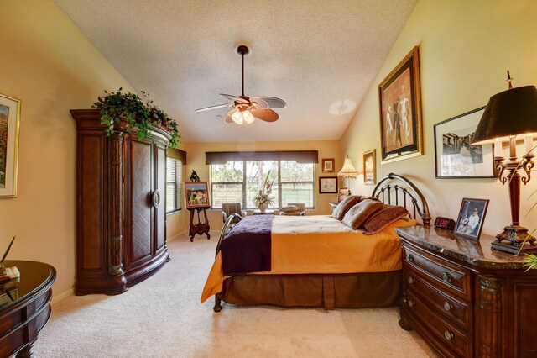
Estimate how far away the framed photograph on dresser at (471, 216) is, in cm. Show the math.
Edges: (476, 198), (466, 237)
True size ≈ 30.5 cm
Size in pixels = √((476 − 466)² + (237 − 198)²) = 40 px
Focal length ≈ 220 px
Distance from the camera = focal length × true size ÷ size in pixels = 220 × 30.5 ÷ 40 = 167.8 cm
